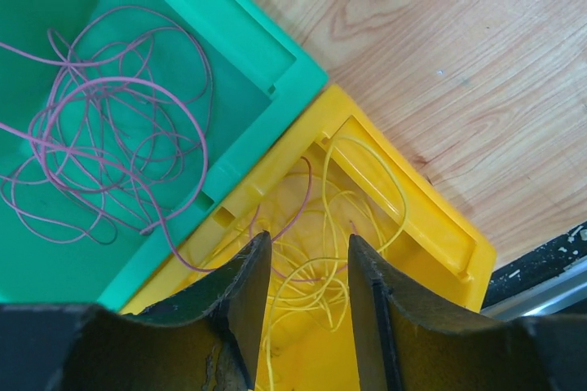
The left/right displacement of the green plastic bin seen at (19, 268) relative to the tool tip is 15 centimeters to the left.
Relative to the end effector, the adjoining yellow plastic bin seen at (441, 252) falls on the right.
